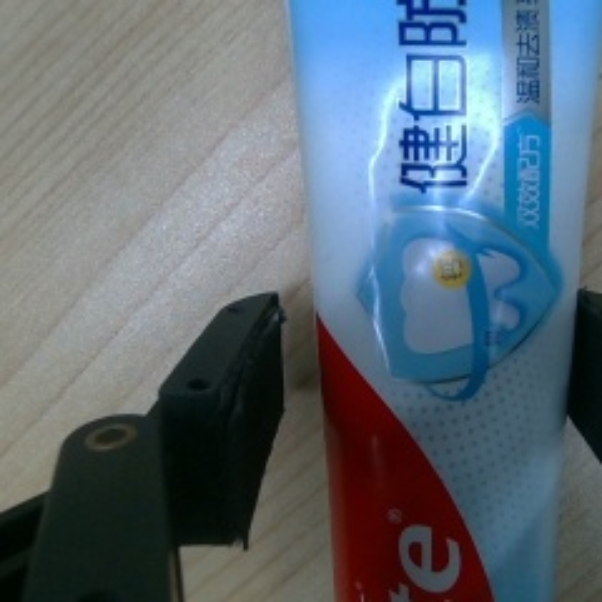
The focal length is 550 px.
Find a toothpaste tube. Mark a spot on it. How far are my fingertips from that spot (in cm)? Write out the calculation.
Where the fingertips would meet: at (415, 337), depth ≈ 11.4 cm
Toothpaste tube: at (447, 84), depth ≈ 7.8 cm
Ahead = object depth - fingertip depth = 7.8 - 11.4 = -3.6 cm
Right of the fingertips ≈ 0.2 cm
Down from the fingertips ≈ -3.9 cm
Distance = √(ahead² + right² + down²) = √((-3.6)² + 0.2² + (-3.9)²) = 5.3 cm
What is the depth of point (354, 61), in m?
0.08
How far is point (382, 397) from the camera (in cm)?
8.3
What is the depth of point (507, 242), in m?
0.08
